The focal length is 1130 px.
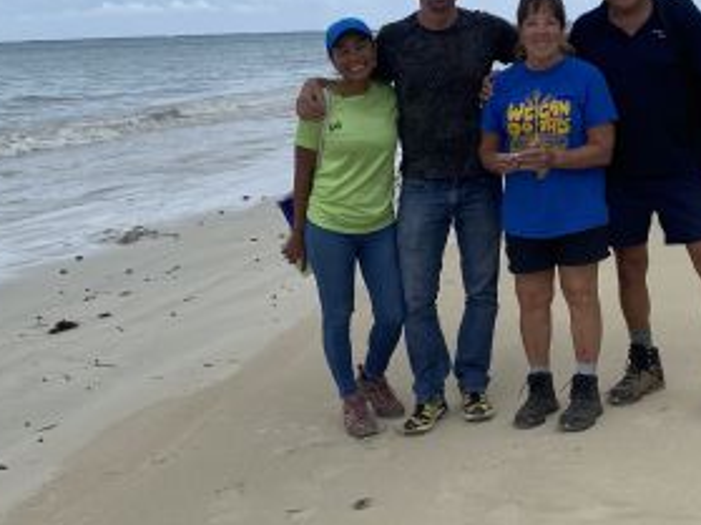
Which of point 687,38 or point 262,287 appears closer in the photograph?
point 687,38

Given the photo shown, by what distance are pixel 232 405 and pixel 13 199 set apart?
32.9 ft

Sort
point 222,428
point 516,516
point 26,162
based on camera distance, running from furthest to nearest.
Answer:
point 26,162
point 222,428
point 516,516

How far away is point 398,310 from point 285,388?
1019 millimetres

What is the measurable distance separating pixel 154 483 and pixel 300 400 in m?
0.99

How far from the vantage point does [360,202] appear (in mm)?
4845

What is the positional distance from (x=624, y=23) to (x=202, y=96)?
32.3 m

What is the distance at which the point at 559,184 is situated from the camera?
4.43m

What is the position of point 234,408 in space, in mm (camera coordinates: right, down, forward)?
(-541, 694, 5568)

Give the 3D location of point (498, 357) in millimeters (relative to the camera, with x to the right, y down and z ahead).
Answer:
(753, 484, 5717)

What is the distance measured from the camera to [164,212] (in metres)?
12.8

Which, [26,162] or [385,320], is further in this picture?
[26,162]

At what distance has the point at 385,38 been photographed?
187 inches

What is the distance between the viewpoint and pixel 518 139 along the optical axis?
4.45 m

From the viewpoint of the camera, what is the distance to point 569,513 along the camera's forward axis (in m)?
3.65

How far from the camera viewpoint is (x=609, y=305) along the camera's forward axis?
634cm

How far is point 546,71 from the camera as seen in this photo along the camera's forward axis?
14.4 ft

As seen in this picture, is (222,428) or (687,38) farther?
(222,428)

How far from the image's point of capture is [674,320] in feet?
19.2

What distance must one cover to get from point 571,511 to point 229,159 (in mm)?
14950

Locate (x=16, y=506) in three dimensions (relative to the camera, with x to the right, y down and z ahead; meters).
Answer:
(-1.33, 0.97, 4.81)

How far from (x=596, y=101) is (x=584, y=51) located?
330mm

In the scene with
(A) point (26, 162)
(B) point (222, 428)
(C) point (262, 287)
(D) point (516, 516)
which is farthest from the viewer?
(A) point (26, 162)
